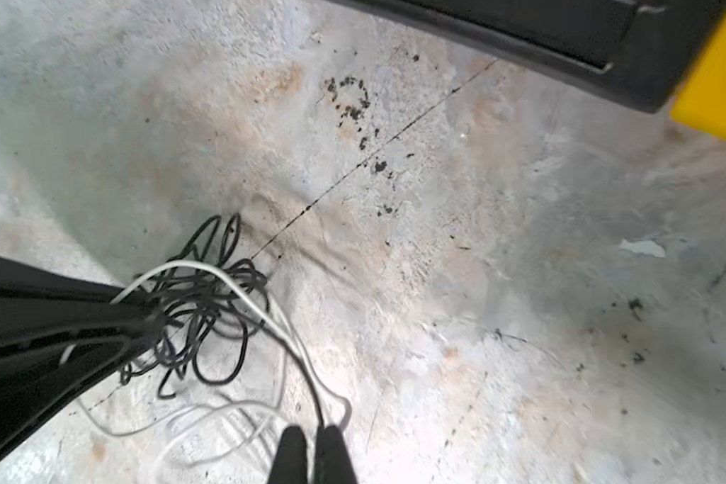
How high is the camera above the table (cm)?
17.3 centimeters
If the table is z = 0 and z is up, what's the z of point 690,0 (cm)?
5.2 centimeters
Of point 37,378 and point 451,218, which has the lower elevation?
point 451,218
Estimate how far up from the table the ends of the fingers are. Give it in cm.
8.3 centimeters
